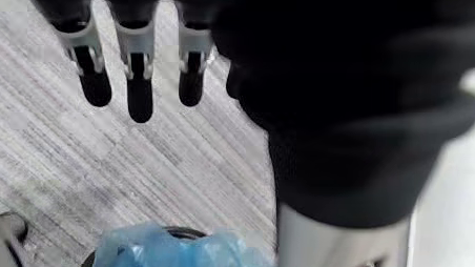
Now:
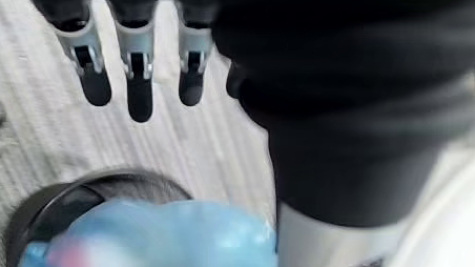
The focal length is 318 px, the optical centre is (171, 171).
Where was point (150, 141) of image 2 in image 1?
[154, 183]
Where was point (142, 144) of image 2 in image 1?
[148, 190]
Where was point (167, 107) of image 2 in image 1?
[155, 147]
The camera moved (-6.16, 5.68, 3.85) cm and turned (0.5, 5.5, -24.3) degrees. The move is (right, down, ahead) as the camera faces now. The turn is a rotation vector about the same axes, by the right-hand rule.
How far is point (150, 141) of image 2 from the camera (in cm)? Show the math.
Same point in image 1: (154, 183)
Lens distortion: small
Corrected for the turn = (154, 183) rotated by (-0.5, -5.5, 24.3) degrees = (120, 171)
Disparity in x = 120 - 150 = -30 px
Pixels from centre = 120 - 171 = -51 px
Depth = (focal length × move right - pixels from centre × move ahead) / disparity = (318 × (-6.16) - (-51) × 3.85) / (-30) = (-1958.88 - (-196.35)) / (-30) = -1762.53 / (-30) = 58.8 cm
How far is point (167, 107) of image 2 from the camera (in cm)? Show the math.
Same point in image 1: (155, 147)
Lens distortion: small
Corrected for the turn = (155, 147) rotated by (-0.5, -5.5, 24.3) degrees = (136, 139)
Disparity in y = 139 - 107 = 32 px
Pixels from centre = 139 - 171 = -32 px
Depth = (focal length × move down - pixels from centre × move ahead) / disparity = (318 × 5.68 - (-32) × 3.85) / 32 = (1806.24 - (-123.2)) / 32 = 1929.44 / 32 = 60.3 cm
